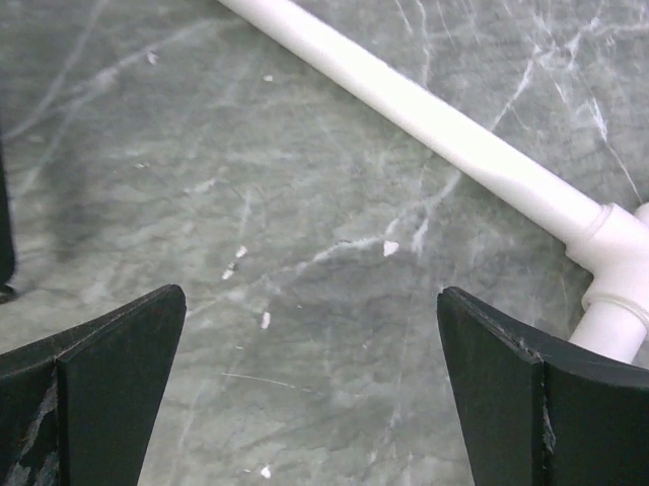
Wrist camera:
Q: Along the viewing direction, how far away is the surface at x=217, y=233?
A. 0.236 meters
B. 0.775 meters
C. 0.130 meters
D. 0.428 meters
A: A
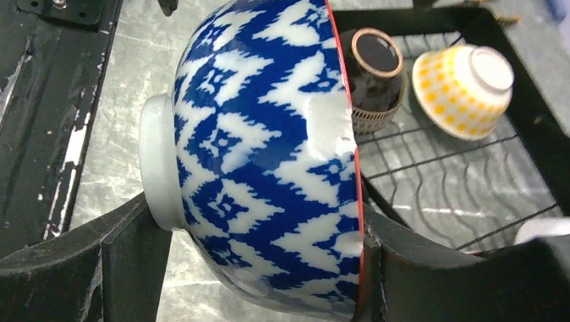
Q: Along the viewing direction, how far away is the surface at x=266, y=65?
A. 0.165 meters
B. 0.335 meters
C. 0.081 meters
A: C
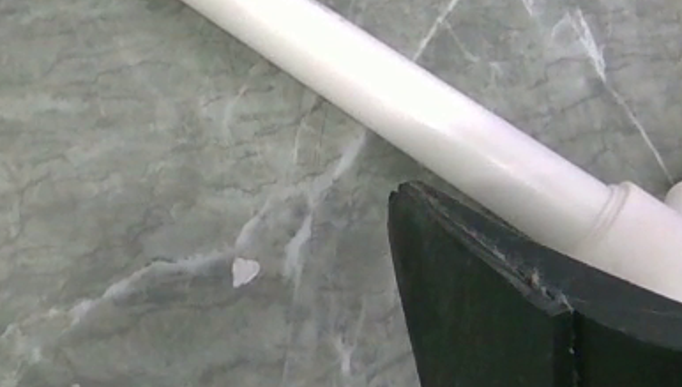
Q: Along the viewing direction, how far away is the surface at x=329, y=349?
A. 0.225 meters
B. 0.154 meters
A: A
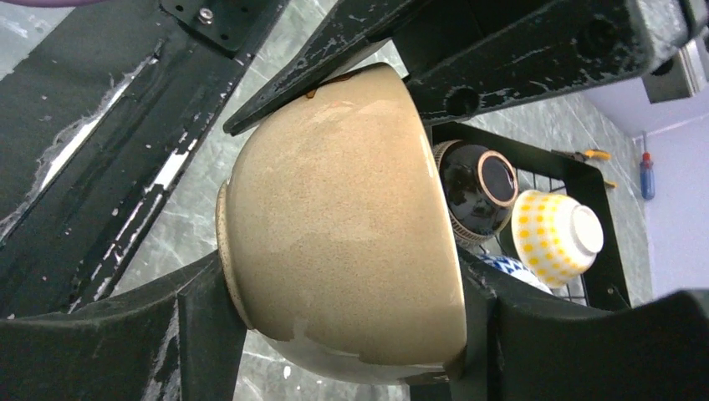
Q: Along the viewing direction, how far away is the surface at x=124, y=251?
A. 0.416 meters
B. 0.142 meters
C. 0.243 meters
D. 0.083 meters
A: C
